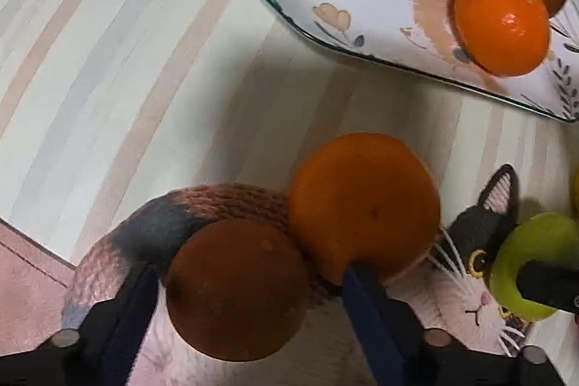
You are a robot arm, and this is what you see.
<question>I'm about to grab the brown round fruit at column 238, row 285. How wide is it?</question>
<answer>5.0 centimeters.</answer>
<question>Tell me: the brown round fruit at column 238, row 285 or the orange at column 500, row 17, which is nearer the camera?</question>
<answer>The brown round fruit.</answer>
